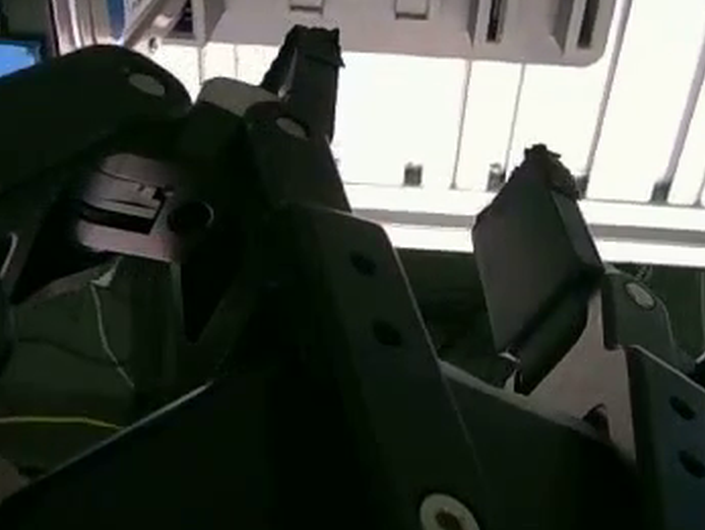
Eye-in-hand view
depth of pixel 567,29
The distance from the camera to pixel 567,29 comes out to 12.0 inches.
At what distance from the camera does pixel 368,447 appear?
The camera is separated from pixel 368,447 by 2.7 inches.
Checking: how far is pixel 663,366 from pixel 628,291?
The vector from pixel 663,366 to pixel 628,291 has a length of 0.8 inches.
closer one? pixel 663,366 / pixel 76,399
In the comparison between pixel 663,366 and pixel 76,399, the closer to the camera is pixel 663,366.
